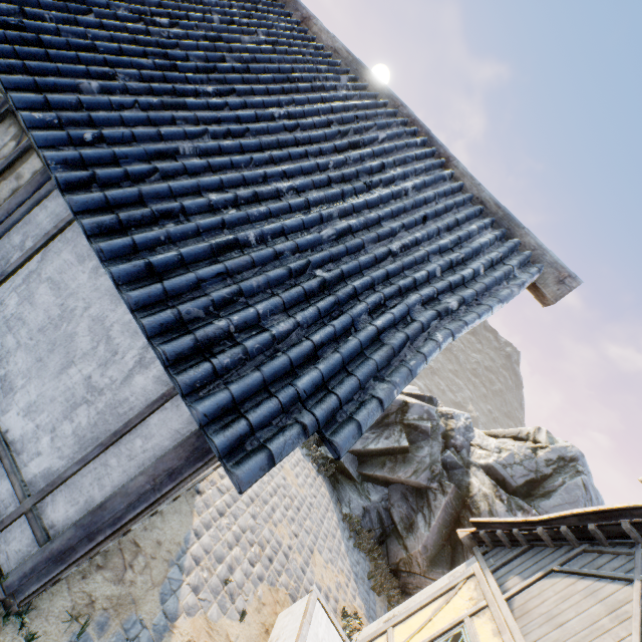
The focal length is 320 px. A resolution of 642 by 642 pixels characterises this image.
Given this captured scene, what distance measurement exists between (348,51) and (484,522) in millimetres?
8049

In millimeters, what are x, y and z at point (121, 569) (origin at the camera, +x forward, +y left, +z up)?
(3744, 2323, -2896)

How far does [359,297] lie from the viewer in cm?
248

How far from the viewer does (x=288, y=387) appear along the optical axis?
187 centimetres

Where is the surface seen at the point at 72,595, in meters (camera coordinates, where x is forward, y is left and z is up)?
(3.22, 2.49, -2.75)

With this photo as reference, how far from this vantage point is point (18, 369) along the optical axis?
9.89 ft

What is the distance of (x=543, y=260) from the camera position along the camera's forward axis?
3.65 m

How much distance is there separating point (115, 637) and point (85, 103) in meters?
4.95

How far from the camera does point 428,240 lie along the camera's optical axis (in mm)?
3172

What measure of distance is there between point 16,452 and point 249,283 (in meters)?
2.84

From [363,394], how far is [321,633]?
4.88 metres

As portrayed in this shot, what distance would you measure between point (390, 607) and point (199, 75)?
1142cm

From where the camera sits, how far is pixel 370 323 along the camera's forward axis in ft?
7.71

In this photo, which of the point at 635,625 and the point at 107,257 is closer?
the point at 107,257

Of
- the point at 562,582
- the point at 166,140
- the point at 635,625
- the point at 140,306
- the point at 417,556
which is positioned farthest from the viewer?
the point at 417,556

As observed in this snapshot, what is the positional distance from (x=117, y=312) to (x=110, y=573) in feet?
10.1

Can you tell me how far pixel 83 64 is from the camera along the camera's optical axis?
8.53 ft

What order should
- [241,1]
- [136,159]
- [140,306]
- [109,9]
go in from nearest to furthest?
1. [140,306]
2. [136,159]
3. [109,9]
4. [241,1]

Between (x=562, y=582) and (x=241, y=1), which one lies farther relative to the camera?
(x=562, y=582)

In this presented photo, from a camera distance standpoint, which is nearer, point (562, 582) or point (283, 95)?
point (283, 95)

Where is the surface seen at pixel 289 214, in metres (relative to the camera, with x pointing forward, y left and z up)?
(2.65, 0.26, 0.88)

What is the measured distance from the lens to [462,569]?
233 inches

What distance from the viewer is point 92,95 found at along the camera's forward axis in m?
2.48
